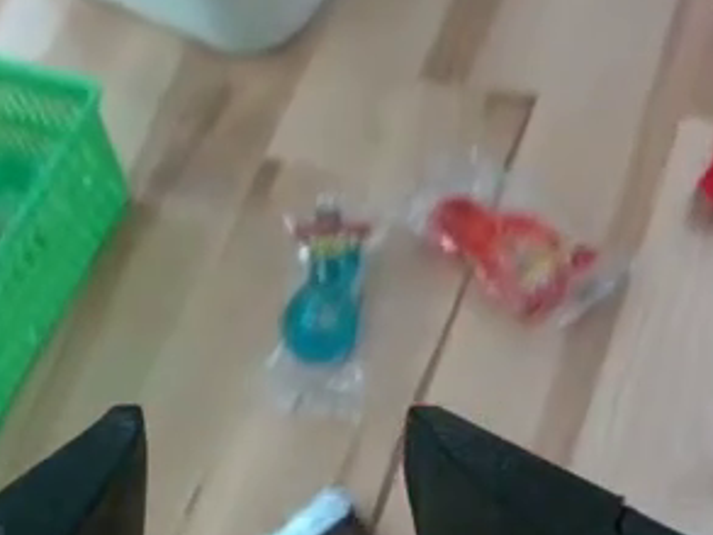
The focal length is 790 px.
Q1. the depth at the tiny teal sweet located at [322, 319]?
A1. ~259 millimeters

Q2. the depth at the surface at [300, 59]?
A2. ~316 millimeters

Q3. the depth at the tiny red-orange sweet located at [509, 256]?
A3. ~256 millimeters

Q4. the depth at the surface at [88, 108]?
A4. ~251 millimeters

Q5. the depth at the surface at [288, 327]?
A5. ~262 millimeters

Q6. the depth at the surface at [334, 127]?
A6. ~298 millimeters

